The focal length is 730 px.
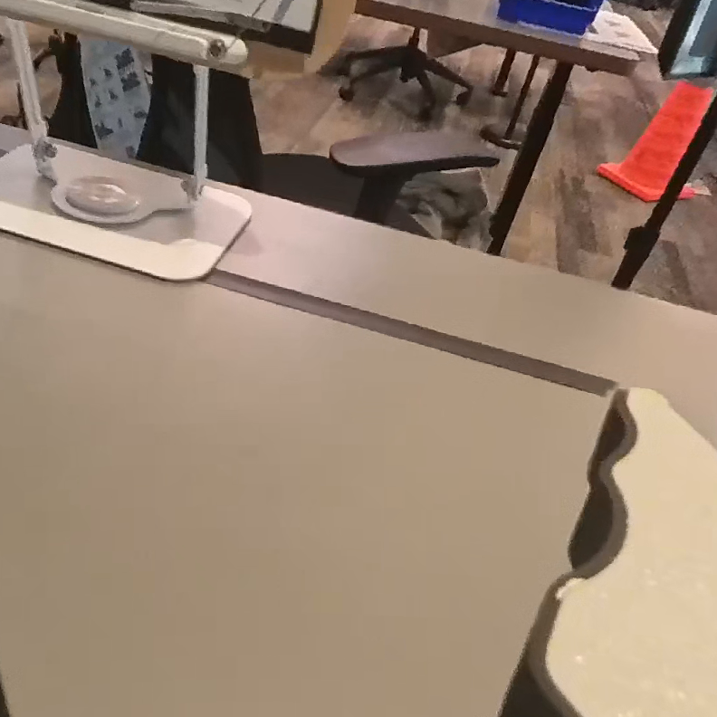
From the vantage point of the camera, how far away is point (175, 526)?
0.352 m

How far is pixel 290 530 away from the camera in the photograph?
14.58 inches

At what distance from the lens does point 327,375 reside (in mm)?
487

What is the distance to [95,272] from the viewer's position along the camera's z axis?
52.0 cm

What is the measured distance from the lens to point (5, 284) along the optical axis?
18.91 inches

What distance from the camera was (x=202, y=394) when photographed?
0.438 metres

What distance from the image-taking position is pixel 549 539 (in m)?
0.414
